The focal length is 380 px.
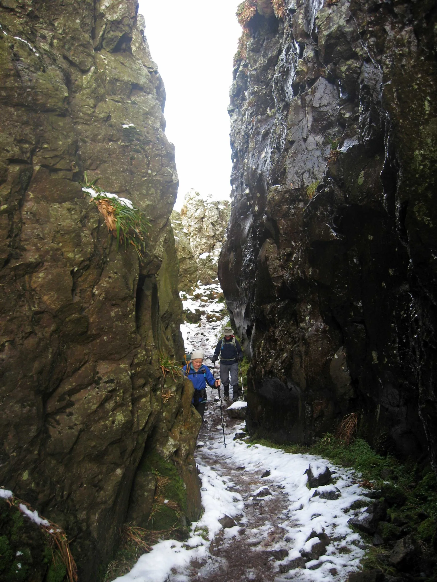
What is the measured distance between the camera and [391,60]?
4.99 meters

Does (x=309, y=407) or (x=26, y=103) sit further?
(x=309, y=407)

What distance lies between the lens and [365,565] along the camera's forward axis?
4.73 meters

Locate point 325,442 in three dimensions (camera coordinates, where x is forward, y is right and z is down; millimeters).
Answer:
(8922, 2514, 3576)

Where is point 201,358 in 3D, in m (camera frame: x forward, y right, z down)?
(9.91, -0.45, 1.77)

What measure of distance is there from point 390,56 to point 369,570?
6373 mm

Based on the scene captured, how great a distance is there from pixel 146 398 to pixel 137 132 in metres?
5.79

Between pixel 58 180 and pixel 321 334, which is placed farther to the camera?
pixel 321 334

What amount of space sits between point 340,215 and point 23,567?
835 centimetres

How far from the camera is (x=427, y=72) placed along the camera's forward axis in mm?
4719

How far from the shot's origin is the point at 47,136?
5906 mm

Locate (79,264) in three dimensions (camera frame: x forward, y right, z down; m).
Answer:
(5.60, -2.05, -0.40)

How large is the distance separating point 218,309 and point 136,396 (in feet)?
77.9

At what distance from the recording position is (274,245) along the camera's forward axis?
11703 mm

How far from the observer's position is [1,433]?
14.2ft

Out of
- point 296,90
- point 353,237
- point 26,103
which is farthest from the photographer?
point 296,90

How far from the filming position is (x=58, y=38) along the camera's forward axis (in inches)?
284

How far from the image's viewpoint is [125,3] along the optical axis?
8.87 m

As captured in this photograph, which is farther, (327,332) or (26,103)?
(327,332)

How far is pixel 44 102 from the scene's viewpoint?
5969mm

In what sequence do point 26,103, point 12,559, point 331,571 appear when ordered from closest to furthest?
point 12,559 → point 331,571 → point 26,103

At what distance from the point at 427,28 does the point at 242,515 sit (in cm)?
784

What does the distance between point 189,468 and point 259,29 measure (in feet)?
64.2
